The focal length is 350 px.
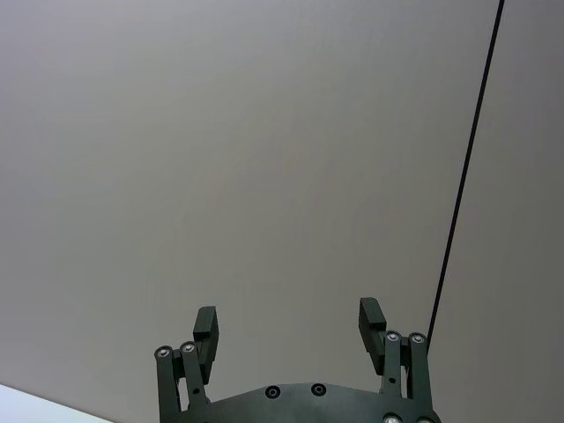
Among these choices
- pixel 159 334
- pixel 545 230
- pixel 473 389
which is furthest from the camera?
pixel 159 334

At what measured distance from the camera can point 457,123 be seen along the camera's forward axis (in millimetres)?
320

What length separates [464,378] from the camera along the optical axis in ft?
1.165

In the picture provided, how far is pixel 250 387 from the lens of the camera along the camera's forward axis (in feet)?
1.366

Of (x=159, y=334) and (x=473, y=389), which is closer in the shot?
(x=473, y=389)

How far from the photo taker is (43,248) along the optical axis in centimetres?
45.8

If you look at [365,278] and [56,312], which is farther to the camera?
[56,312]

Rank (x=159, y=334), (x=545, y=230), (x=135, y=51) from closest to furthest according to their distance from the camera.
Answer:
(x=545, y=230), (x=135, y=51), (x=159, y=334)

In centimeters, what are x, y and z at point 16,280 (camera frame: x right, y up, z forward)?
(-36.7, -9.6, 47.7)

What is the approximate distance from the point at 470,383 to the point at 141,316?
384mm

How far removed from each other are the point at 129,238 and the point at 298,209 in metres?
0.216

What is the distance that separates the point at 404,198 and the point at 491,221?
0.266 ft

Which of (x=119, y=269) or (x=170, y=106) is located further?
(x=119, y=269)

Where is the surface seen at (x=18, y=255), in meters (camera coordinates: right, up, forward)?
(-0.359, -0.059, 0.470)

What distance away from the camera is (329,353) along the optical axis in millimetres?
387

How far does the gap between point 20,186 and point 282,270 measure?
365mm

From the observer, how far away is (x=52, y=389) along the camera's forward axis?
48.7 cm

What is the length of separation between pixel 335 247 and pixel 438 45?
0.706 ft

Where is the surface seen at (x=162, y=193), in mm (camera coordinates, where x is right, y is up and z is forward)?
(-139, 22, 408)

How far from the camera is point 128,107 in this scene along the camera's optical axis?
40.4 centimetres

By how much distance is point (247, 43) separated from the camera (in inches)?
14.16

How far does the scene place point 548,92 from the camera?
0.296 meters

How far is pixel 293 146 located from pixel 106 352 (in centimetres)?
36.8
